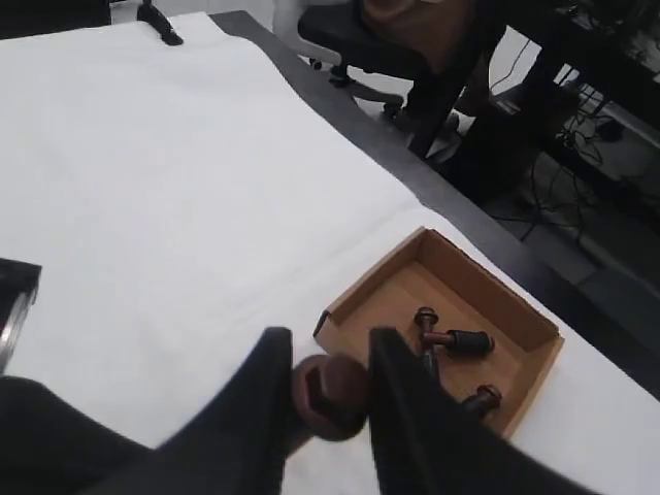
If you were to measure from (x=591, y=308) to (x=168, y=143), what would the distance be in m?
0.473

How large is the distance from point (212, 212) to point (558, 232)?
64.77 inches

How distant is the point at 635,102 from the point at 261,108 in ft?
3.036

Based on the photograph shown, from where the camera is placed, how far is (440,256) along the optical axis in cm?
48.7

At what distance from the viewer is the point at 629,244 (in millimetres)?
1903

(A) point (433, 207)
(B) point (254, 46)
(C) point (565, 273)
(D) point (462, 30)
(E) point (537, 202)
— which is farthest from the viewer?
(E) point (537, 202)

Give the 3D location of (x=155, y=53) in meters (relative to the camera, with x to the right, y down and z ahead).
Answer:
(-0.207, -0.205, 0.606)

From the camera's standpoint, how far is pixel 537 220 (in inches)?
72.47

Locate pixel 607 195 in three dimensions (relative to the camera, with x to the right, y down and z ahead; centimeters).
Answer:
(111.9, -12.0, 204.6)

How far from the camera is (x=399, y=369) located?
9.5 centimetres

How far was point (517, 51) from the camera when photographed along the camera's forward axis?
6.700 feet

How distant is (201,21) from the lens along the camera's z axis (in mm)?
679

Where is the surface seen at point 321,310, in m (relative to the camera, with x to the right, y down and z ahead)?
(-0.007, 0.074, 0.434)

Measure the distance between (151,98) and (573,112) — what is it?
1.739m

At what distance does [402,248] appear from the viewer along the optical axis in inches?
17.84

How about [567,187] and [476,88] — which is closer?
[476,88]

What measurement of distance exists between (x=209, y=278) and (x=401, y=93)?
1722 millimetres

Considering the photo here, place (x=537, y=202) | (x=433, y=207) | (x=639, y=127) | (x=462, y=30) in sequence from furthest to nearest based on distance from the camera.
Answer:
(x=639, y=127) → (x=537, y=202) → (x=462, y=30) → (x=433, y=207)

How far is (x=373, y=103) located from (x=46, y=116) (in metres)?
1.628

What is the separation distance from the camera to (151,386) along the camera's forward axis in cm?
35.2

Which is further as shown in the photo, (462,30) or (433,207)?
(462,30)

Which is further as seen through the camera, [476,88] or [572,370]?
[476,88]

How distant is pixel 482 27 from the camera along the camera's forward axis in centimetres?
128.5
